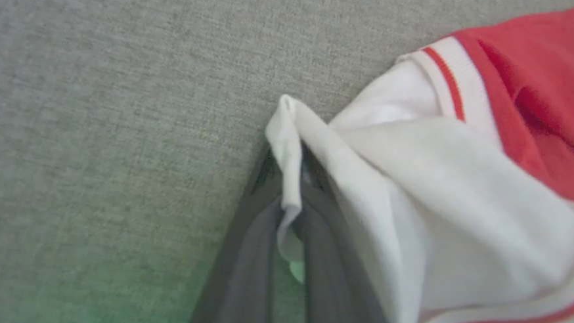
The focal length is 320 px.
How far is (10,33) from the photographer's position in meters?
0.085

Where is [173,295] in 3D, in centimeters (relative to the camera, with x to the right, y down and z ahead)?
(-3.0, 3.5, 8.6)

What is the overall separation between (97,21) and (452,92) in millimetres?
115

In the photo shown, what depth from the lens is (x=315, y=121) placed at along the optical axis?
93 mm

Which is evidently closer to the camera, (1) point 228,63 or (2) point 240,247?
(2) point 240,247

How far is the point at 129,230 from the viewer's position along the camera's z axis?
0.086 metres

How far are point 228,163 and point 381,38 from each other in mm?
72

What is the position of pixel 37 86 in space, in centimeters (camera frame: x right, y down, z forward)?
(-7.0, -2.1, 8.4)

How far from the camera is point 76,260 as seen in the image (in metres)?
0.082

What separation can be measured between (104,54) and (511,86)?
134mm

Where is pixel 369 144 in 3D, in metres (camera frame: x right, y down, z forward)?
(0.024, -0.005, 0.093)

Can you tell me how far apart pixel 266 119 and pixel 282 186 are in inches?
1.10

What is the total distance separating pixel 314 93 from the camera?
0.104 metres

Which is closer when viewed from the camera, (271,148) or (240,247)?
(240,247)

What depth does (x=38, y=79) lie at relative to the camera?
0.085 meters

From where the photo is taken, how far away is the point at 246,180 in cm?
9.5

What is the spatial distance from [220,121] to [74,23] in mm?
54

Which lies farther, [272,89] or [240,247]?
[272,89]

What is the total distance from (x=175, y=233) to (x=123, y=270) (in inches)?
0.60

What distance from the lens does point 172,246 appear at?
88mm

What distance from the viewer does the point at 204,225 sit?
90mm
